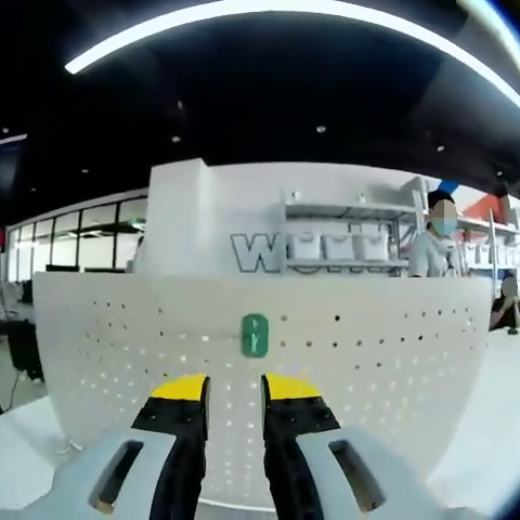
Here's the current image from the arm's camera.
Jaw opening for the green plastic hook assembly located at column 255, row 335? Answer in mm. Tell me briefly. Around 27 millimeters across.
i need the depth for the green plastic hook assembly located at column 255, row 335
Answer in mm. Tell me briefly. Maybe 214 millimeters.
